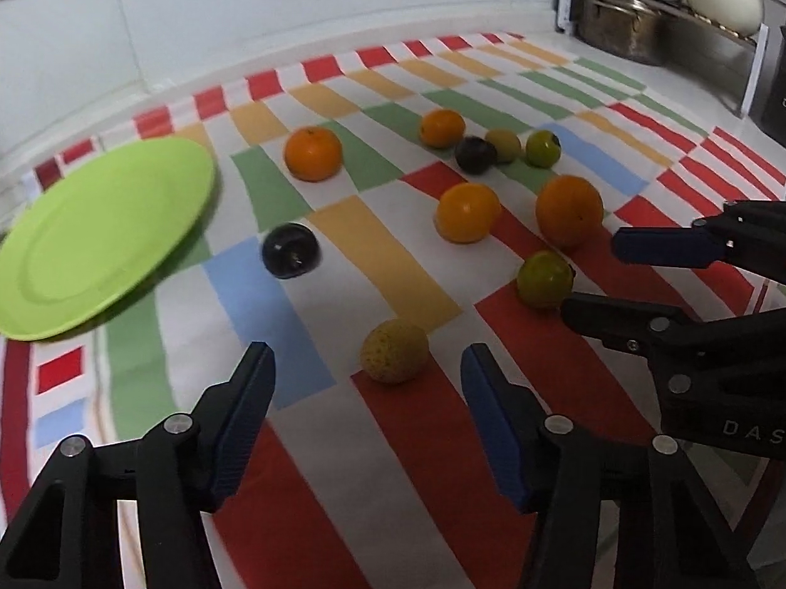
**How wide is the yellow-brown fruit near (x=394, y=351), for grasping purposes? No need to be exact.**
Around 3 cm.

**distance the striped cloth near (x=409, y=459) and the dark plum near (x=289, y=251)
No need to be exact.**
Around 11 cm.

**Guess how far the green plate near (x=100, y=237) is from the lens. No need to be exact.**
Around 24 cm.

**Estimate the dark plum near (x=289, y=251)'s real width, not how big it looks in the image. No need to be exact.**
Around 3 cm.

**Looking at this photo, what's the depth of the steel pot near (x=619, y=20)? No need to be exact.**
Around 46 cm.

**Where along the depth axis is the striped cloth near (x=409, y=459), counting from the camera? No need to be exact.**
Around 13 cm.

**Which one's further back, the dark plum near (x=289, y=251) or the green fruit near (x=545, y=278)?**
The dark plum.

